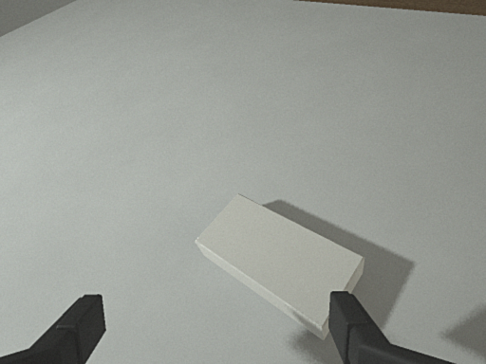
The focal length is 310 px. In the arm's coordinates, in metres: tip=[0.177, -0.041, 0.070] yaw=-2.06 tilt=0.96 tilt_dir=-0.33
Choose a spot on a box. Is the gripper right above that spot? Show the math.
Box: at (281, 261)
Where the gripper would land if lowered vertically: (244, 344)
Gap right in the picture ≈ 0.025 m
Gap up in the picture ≈ 0.035 m
Picture right, in the arm's axes = (cos(yaw), sin(yaw)) = (cos(-2.06), sin(-2.06)) = (-0.470, -0.883)
Picture up, in the arm's axes = (-sin(yaw), cos(yaw)) = (0.883, -0.470)
Move = gap right × picture right + gap up × picture up = 0.025 × (-0.470, -0.883) + 0.035 × (0.883, -0.470) = (0.019, -0.039) m
Goal = tip + move = (0.177, -0.041) + (0.019, -0.039) = (0.196, -0.080) m
Length of the move = √(0.019² + (-0.039)²) = 0.043 m
Lined up (within 0.02 m)? 0.043 ≥ 0.02, so no
